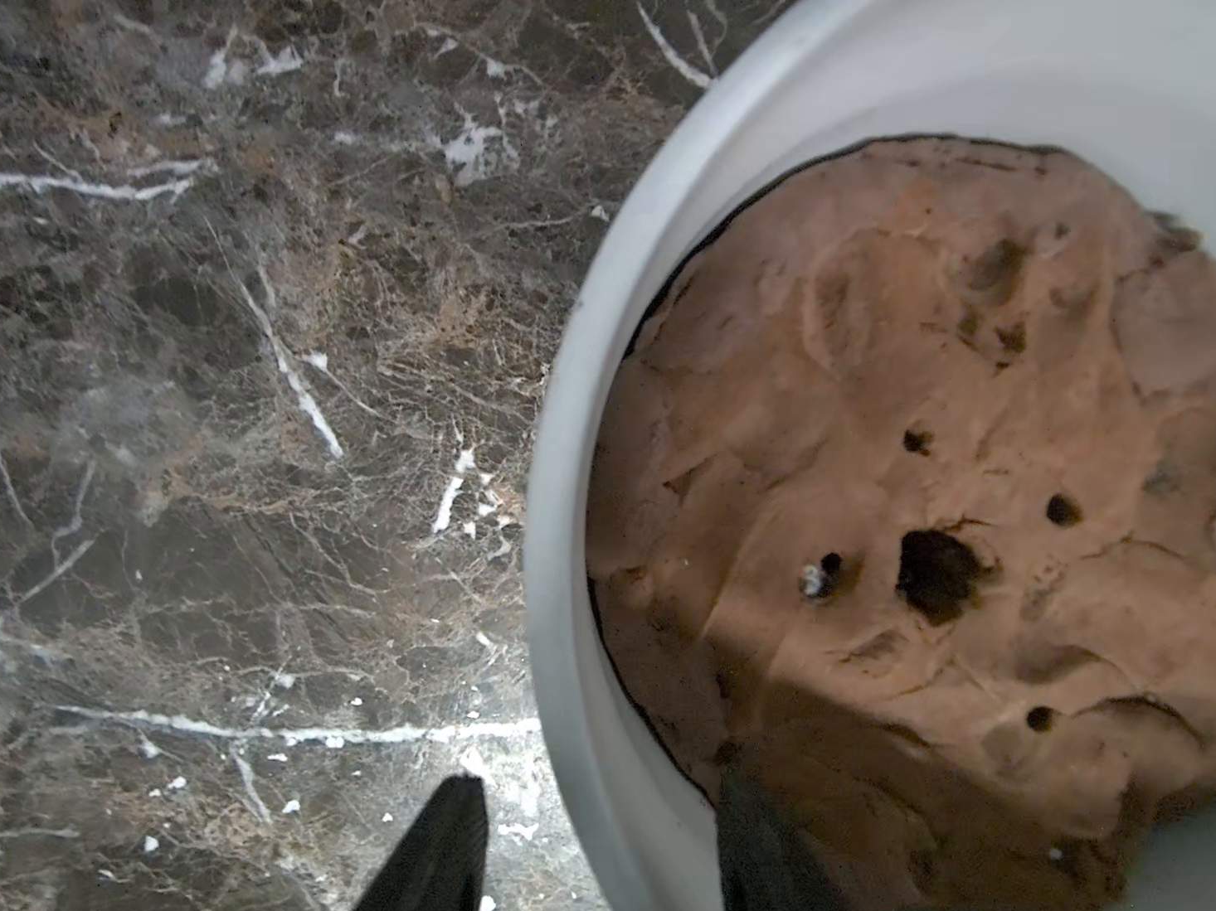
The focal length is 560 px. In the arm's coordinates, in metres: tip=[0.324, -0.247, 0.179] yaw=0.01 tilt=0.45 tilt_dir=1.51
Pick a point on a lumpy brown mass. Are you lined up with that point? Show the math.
Lumpy brown mass: pixel (1086, 647)
Going straight down, the gripper lands at: (590, 591)
Gap right in the picture ≈ 0.098 m
Gap up in the picture ≈ 0.019 m (measured parallel to the ground, though from here the point appears below the landing spot)
Picture right, in the arm's axes = (cos(yaw), sin(yaw)) = (cos(0.01), sin(0.01)) = (1.000, 0.010)
Picture up, in the arm's axes = (-sin(yaw), cos(yaw)) = (-0.010, 1.000)
Move = gap right * picture right + gap up * picture up = 0.098 * (1.000, 0.010) + 0.019 * (-0.010, 1.000) = (0.098, 0.020) m
New position = tip + move = (0.324, -0.247) + (0.098, 0.020) = (0.422, -0.227) m
Distance to move = sqrt(0.098^2 + 0.020^2) = 0.100 m
Lined up (within 0.02 m)? 0.100 >= 0.02, so no
